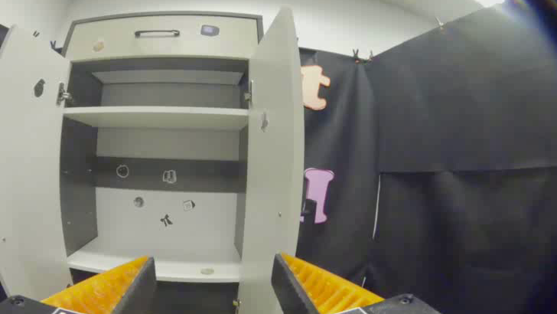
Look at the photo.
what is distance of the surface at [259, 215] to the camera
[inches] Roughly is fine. Around 18 in
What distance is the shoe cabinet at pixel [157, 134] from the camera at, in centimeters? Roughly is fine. Around 74 cm
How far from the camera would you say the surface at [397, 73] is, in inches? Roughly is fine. Around 46 in
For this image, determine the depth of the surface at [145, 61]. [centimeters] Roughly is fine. Around 53 cm
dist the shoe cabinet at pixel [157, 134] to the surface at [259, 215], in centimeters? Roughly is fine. Around 52 cm
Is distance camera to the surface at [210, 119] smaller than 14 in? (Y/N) N
